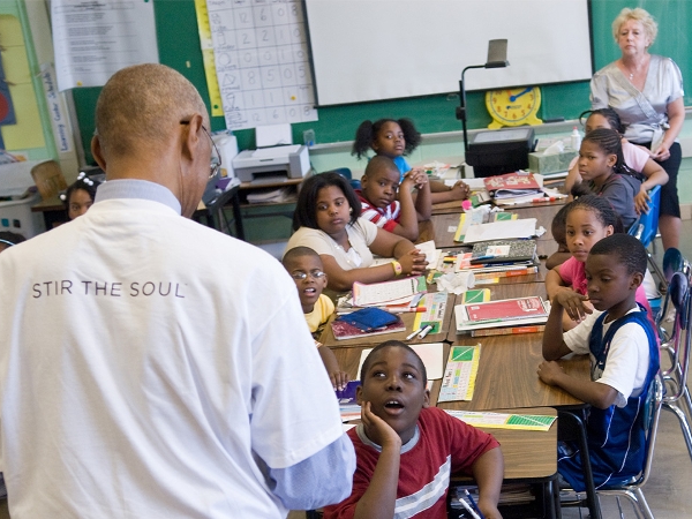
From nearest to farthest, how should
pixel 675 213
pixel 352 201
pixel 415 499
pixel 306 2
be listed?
1. pixel 415 499
2. pixel 352 201
3. pixel 675 213
4. pixel 306 2

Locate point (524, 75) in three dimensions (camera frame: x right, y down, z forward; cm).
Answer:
(124, -128, 591)

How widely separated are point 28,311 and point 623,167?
3398mm

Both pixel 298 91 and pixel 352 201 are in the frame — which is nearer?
pixel 352 201

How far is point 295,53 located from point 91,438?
530cm

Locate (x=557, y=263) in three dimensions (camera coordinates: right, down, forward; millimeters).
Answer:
(806, 15, 3237)

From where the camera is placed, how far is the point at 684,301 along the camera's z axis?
2674 millimetres

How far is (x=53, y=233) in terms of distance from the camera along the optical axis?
3.86ft

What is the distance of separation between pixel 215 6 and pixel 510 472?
497 cm

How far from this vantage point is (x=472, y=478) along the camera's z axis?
1.94m

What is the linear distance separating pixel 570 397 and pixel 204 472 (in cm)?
130

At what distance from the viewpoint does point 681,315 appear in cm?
270

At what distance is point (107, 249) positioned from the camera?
3.70 feet

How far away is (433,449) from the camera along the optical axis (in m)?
1.91

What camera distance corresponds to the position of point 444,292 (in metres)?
3.11

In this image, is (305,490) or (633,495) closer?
(305,490)

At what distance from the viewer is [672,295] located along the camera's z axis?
2647 mm

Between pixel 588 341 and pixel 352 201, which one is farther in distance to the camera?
pixel 352 201

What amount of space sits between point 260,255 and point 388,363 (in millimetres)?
864

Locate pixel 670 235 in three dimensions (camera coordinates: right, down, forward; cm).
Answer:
(193, -14, 502)

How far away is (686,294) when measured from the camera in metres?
2.68

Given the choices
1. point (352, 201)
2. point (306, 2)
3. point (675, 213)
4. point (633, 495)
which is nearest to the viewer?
point (633, 495)

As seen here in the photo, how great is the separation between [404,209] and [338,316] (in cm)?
114
